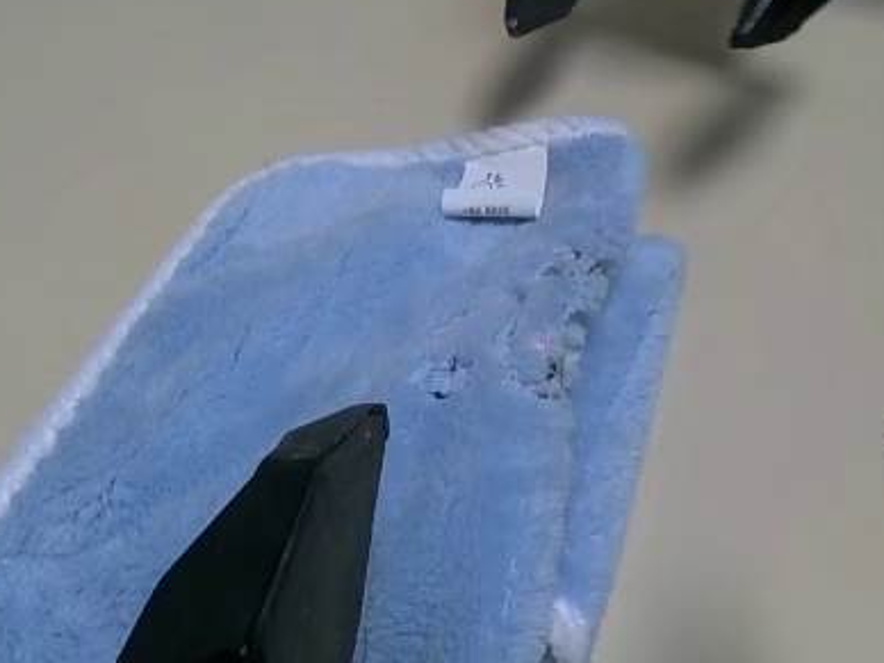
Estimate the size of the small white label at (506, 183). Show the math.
Actual size ≈ 2.6 cm
Endpoints: (459, 183), (545, 183)
Apparent size = 545 - 459 = 86 px
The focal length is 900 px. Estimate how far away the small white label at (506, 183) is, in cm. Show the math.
Depth = focal length * actual size / apparent size = 900 * 2.6 / 86 = 27.2 cm
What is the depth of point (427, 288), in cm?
24.6
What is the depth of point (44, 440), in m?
0.21
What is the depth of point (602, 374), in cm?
23.2
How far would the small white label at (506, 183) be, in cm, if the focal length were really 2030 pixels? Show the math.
Depth = focal length * actual size / apparent size = 2030 * 2.6 / 86 = 61.4 cm
